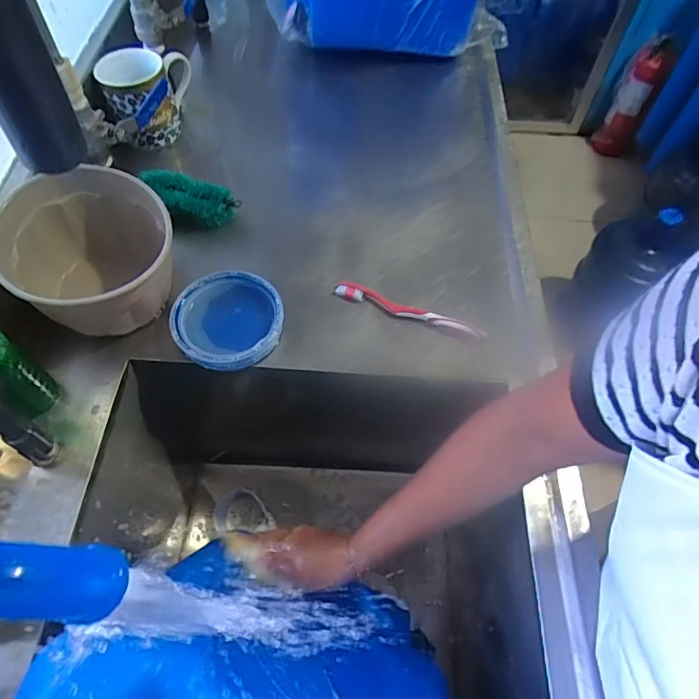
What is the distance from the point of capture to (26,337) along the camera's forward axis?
0.55 m

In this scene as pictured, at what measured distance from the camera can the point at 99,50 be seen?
2.232 ft

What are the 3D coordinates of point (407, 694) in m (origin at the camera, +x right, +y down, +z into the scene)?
(0.052, 0.308, 0.433)

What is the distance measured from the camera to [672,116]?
6.994 feet

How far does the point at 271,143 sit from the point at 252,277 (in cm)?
48.8

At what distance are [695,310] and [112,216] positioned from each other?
1.858ft

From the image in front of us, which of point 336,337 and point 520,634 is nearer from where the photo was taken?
point 520,634

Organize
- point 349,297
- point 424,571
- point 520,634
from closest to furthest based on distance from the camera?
1. point 520,634
2. point 349,297
3. point 424,571

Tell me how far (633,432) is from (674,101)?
2.35 meters

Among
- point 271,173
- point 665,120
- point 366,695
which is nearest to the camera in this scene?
point 366,695

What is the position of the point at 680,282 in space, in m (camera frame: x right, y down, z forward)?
(0.172, -0.035, 0.252)

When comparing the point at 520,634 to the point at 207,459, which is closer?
the point at 520,634

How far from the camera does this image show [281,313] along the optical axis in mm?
545

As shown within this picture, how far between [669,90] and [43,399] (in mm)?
2400

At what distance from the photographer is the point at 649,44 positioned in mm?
1986

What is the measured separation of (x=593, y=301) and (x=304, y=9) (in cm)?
100.2

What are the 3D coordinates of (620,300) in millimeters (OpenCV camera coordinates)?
(722, -130, 1292)

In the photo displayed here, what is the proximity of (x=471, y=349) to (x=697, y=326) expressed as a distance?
32.5cm

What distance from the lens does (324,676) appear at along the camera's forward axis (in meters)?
0.40

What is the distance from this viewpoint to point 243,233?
2.119 feet

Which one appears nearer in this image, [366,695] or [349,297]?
[366,695]

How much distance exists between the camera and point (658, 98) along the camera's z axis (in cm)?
210.0

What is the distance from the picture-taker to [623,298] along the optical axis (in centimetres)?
129.2
